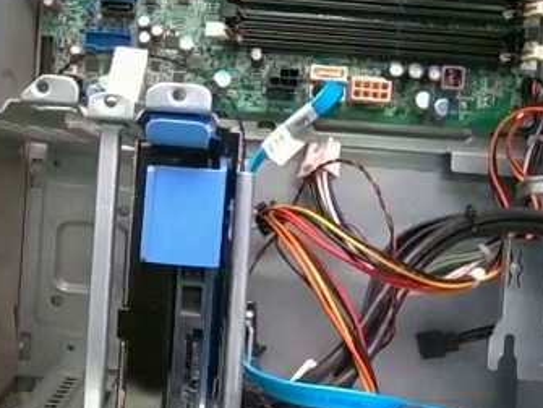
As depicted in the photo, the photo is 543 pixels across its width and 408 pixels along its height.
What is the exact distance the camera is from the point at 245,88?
30.9 centimetres

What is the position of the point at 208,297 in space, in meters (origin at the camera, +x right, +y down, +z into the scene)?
(-0.017, 0.025, 0.175)

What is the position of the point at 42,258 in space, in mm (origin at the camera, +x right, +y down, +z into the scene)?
(-115, 27, 315)

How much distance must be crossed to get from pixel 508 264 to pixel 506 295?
0.043 feet

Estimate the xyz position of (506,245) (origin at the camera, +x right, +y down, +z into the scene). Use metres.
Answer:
(0.099, 0.017, 0.281)

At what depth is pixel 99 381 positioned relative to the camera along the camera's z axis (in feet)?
0.563

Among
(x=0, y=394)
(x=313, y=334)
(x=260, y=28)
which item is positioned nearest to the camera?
(x=0, y=394)

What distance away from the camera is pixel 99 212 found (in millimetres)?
170

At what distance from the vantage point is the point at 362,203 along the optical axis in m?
0.327

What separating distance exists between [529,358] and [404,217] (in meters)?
0.087

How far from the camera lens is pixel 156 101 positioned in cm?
16.5

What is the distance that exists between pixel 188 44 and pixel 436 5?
120 mm

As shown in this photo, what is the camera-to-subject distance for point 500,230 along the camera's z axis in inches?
10.93

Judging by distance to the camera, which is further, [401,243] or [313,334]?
[313,334]

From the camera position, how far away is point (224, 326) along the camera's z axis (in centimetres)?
18.2

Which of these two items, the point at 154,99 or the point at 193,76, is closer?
the point at 154,99

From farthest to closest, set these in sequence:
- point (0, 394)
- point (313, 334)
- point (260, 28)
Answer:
point (313, 334) → point (260, 28) → point (0, 394)

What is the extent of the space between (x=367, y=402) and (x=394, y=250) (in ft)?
0.272

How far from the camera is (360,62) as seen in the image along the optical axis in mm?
312

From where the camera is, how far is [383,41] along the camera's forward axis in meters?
0.309

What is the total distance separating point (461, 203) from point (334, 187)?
65 millimetres

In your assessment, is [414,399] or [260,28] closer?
[260,28]
